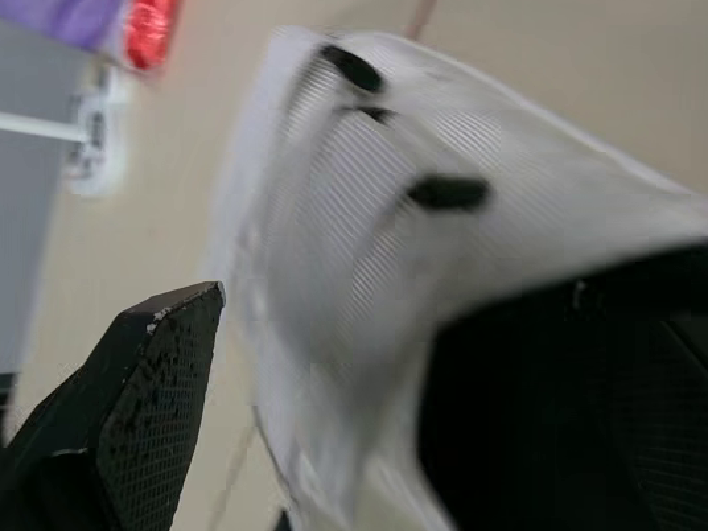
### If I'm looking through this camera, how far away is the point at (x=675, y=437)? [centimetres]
7

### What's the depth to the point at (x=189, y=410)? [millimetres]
86

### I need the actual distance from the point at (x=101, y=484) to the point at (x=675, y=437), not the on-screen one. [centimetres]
8

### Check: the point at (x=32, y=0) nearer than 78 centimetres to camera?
Yes

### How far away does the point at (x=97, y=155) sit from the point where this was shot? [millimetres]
383

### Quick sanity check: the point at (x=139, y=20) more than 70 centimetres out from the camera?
No

